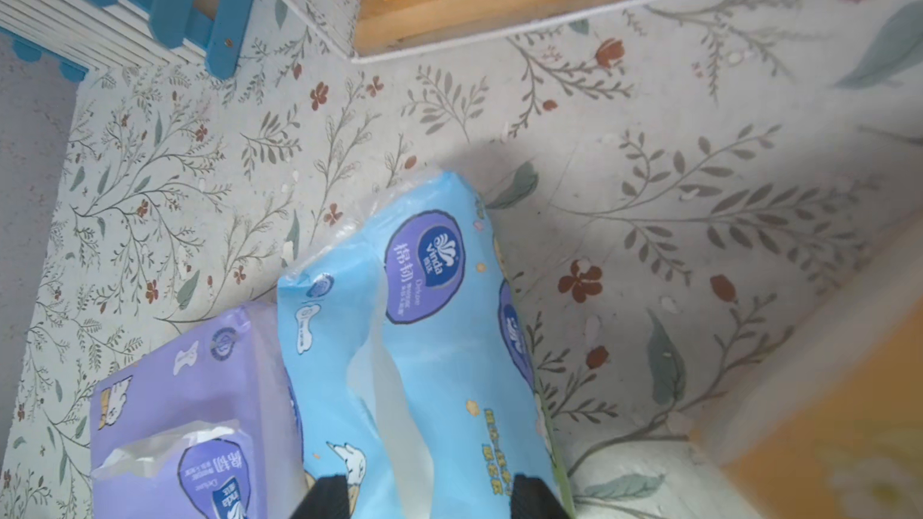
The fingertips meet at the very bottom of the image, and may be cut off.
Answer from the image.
**Question:** how much distance between gripper fingers and the light blue box at (417, 358)
(A) 4.2 in
(B) 2.3 in
**Answer:** B

**Question:** Lining up with the yellow-orange box at (884, 450) — what's the left/right and up/down move for the gripper?
(A) right by 3.6 in; up by 0.9 in
(B) right by 3.6 in; down by 0.9 in
(C) left by 3.6 in; down by 0.9 in
(D) left by 3.6 in; up by 0.9 in
**Answer:** A

**Question:** What's the z-distance of the yellow-orange box at (884, 450) from the camera?
(A) 6.3 in
(B) 3.2 in
**Answer:** B

